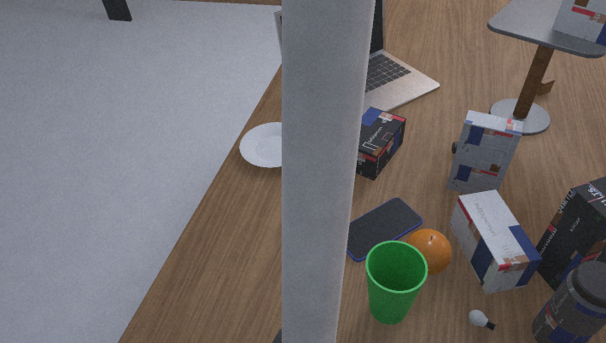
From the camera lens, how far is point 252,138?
904mm

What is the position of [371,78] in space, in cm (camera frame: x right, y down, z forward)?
(16.7, -22.5, 103.8)

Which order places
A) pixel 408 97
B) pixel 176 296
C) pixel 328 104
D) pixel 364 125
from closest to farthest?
pixel 328 104 < pixel 176 296 < pixel 364 125 < pixel 408 97

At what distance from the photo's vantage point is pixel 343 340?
0.597 m

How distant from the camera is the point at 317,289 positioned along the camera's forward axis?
29.9cm

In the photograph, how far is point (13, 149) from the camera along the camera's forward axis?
217.8cm

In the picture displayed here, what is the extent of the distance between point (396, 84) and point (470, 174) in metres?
0.355

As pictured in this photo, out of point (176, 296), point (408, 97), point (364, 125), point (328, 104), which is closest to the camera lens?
point (328, 104)

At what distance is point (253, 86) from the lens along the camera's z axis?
2.471m

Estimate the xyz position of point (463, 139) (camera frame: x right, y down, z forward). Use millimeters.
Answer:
(264, -53, 703)

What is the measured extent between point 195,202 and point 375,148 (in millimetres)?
1245

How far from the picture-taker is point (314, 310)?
12.21 inches

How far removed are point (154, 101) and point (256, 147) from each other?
1.730 m

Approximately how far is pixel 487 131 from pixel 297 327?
0.493m

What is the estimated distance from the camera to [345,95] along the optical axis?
0.726 ft

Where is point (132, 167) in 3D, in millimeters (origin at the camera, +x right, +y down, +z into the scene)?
(-821, -19, 2034)

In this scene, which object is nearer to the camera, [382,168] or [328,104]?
[328,104]

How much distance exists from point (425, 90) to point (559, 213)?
0.480 m

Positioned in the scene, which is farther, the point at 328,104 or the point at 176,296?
the point at 176,296

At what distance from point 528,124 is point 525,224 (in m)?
0.273

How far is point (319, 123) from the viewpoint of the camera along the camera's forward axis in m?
0.227

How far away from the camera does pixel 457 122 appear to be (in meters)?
0.924
